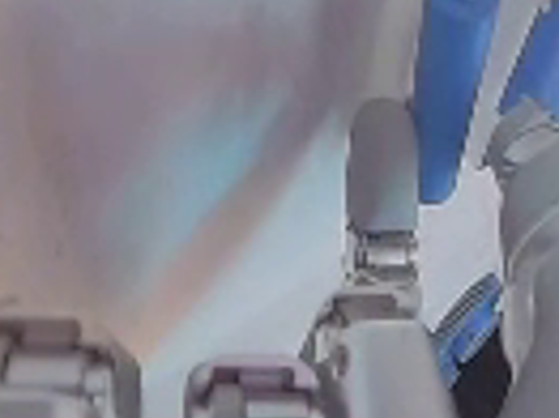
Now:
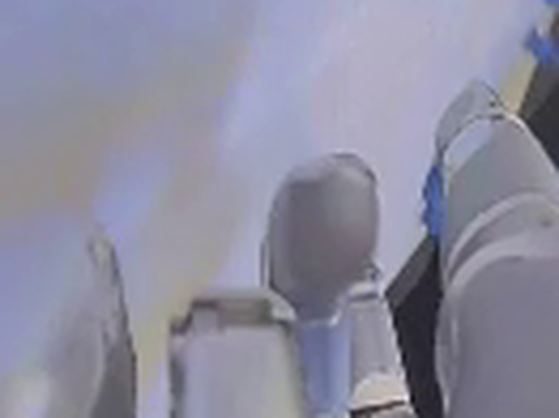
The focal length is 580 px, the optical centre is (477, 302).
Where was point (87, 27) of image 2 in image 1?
[64, 267]
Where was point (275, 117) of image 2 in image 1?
[261, 318]
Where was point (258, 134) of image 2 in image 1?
[241, 332]
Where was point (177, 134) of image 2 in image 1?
[154, 339]
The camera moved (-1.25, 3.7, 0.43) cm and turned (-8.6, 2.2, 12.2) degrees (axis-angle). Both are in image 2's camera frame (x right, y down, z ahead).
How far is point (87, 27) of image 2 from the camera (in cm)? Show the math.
In image 1: (64, 267)
Lens distortion: too large to triangulate
Estimated depth ~ 8.5 cm
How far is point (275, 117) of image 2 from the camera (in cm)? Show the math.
In image 1: (261, 318)
Lens distortion: too large to triangulate
Estimated depth ~ 16.1 cm
